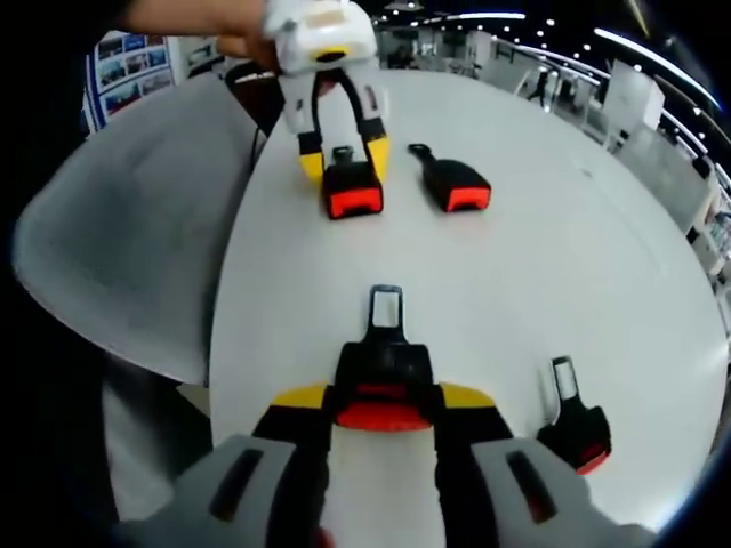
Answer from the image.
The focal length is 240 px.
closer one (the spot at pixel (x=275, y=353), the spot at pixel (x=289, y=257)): spot at pixel (x=275, y=353)
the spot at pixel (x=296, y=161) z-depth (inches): 11.3
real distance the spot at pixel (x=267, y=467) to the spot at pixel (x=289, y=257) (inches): 6.3
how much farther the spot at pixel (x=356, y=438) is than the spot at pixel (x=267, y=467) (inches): 2.5
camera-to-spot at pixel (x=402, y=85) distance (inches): 27.5
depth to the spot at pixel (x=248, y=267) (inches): 7.1
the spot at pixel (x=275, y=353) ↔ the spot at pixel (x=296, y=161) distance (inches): 10.1
